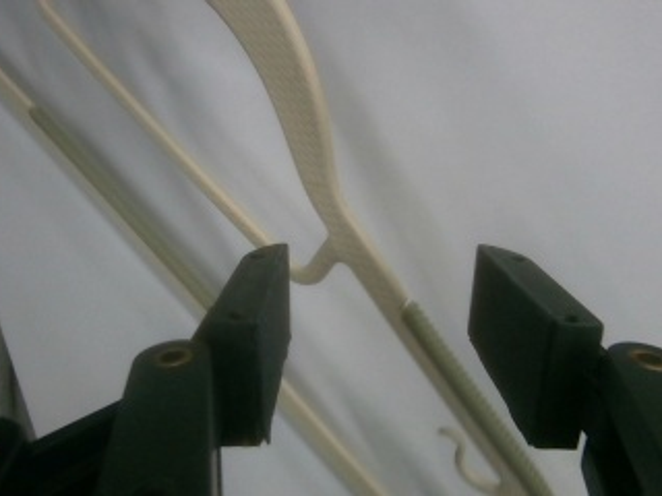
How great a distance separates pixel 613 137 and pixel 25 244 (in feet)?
1.006

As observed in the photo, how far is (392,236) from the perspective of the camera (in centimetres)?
21.7

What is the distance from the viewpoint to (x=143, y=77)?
0.755 feet

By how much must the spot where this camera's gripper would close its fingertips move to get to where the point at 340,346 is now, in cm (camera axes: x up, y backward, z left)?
(-3.6, -8.5, 0.7)

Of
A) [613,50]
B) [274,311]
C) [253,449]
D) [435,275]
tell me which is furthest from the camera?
[613,50]

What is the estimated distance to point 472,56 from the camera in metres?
0.261

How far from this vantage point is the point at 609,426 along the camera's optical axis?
0.215ft

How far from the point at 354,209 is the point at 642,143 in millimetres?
178

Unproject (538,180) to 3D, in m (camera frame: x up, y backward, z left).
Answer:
(0.036, -0.237, -0.111)

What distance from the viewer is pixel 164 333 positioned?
0.191 metres

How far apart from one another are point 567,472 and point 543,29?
24.9 centimetres

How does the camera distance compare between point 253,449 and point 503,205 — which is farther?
point 503,205

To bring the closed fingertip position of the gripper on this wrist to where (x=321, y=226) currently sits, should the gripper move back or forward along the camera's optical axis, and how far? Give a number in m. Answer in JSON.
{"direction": "forward", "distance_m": 0.102}

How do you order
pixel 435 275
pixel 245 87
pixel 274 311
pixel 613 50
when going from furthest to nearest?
1. pixel 613 50
2. pixel 245 87
3. pixel 435 275
4. pixel 274 311

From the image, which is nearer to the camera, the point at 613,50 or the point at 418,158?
the point at 418,158

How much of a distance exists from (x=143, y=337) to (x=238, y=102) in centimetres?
12.4

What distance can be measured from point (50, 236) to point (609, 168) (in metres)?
0.285

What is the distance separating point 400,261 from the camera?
0.698 feet

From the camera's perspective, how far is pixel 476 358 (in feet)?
0.663

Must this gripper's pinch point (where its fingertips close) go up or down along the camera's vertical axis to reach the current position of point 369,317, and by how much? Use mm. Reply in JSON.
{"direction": "down", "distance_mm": 25}

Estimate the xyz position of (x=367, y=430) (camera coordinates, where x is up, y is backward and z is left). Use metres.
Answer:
(-0.076, -0.187, -0.015)

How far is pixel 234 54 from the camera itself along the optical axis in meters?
0.241

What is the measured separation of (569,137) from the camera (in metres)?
0.250

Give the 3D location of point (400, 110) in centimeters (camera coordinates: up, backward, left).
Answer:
(7.4, -24.1, -3.7)

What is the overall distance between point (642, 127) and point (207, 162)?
0.248 m

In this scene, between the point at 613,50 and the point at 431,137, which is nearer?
the point at 431,137

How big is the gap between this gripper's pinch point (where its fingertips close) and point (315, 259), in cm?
9.1
